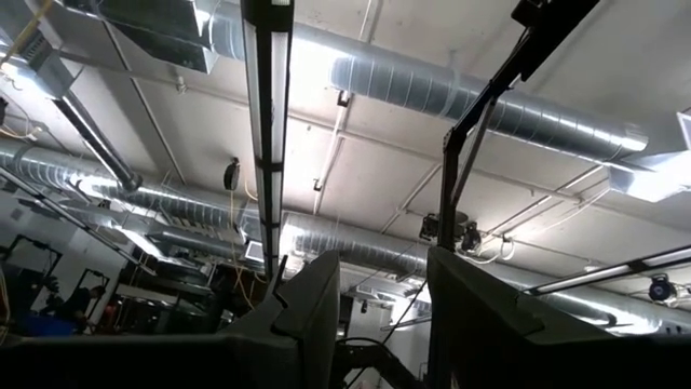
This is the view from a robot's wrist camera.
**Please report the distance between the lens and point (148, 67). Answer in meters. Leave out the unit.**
2.970

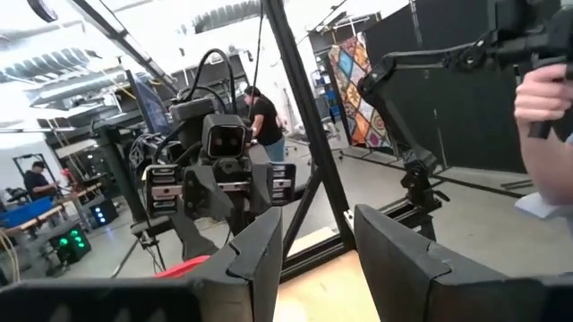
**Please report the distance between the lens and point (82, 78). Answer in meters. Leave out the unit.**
4.492

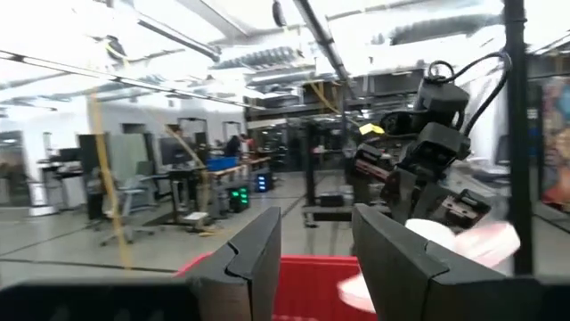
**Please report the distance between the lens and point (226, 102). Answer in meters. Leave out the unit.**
5.950

